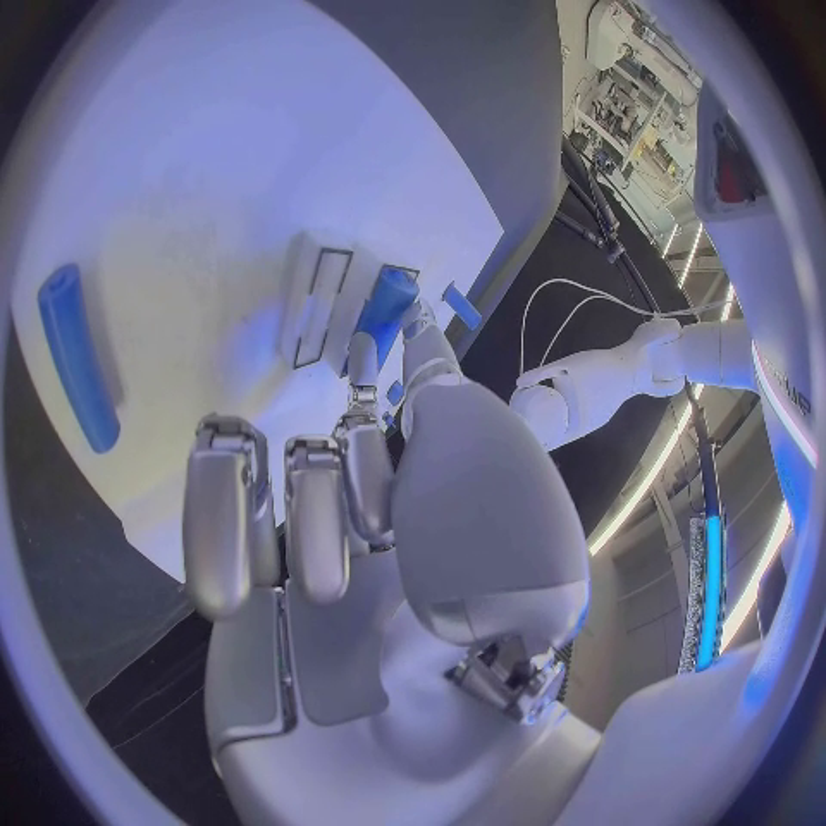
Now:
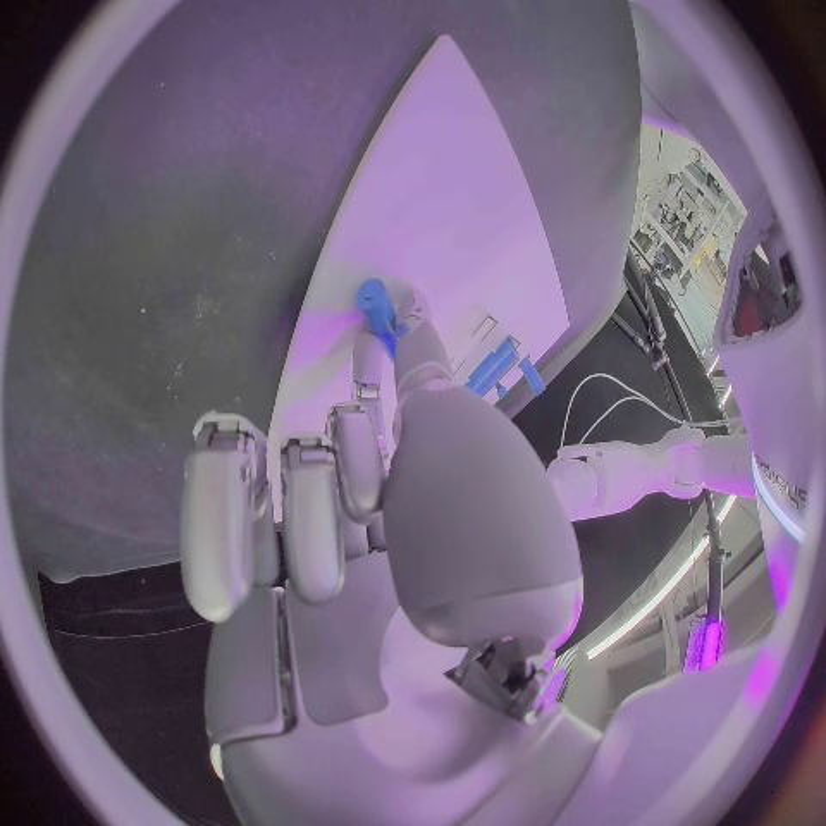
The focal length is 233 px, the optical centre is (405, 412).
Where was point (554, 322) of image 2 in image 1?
[481, 231]
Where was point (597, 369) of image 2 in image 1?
[550, 274]
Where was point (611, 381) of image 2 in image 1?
[567, 284]
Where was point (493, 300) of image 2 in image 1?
[344, 223]
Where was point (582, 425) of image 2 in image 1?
[542, 341]
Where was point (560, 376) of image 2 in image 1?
[508, 292]
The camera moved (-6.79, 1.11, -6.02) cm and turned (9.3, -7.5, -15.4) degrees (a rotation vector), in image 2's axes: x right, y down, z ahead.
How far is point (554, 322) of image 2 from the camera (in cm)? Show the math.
Same point in image 1: (481, 231)
Lens distortion: too large to triangulate
Depth ≈ 28.5 cm
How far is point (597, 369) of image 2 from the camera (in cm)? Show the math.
Same point in image 1: (550, 274)
Lens distortion: too large to triangulate
Depth ≈ 59.7 cm
